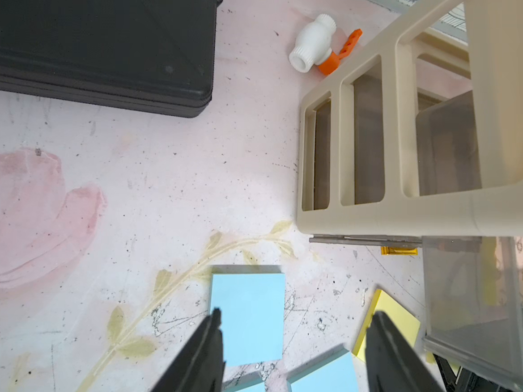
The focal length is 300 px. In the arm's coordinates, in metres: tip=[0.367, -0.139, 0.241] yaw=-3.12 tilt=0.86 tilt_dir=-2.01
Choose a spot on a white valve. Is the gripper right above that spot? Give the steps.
White valve: at (312, 51)
Where the gripper would land: (188, 279)
Offset right in the picture ≈ 0.116 m
Offset up in the picture ≈ 0.246 m
Picture right, in the arm's axes = (cos(yaw), sin(yaw)) = (cos(-3.12), sin(-3.12)) = (-1.000, -0.022)
Picture up, in the arm's axes = (-sin(yaw), cos(yaw)) = (0.022, -1.000)
Move = offset right × picture right + offset up × picture up = 0.116 × (-1.000, -0.022) + 0.246 × (0.022, -1.000) = (-0.111, -0.249) m
New position = tip + move = (0.367, -0.139) + (-0.111, -0.249) = (0.256, -0.388) m
Distance to move = √((-0.111)² + (-0.249)²) = 0.273 m
Lined up (within 0.02 m)? 0.273 ≥ 0.02, so no
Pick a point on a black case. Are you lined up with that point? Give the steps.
Black case: at (88, 23)
Where the gripper would land: (188, 279)
Offset right in the picture ≈ -0.100 m
Offset up in the picture ≈ 0.181 m
Picture right, in the arm's axes = (cos(yaw), sin(yaw)) = (cos(-3.12), sin(-3.12)) = (-1.000, -0.022)
Picture up, in the arm's axes = (-sin(yaw), cos(yaw)) = (0.022, -1.000)
Move = offset right × picture right + offset up × picture up = -0.100 × (-1.000, -0.022) + 0.181 × (0.022, -1.000) = (0.104, -0.179) m
New position = tip + move = (0.367, -0.139) + (0.104, -0.179) = (0.471, -0.318) m
Distance to move = √(0.104² + (-0.179)²) = 0.207 m
Lined up (within 0.02 m)? 0.207 ≥ 0.02, so no
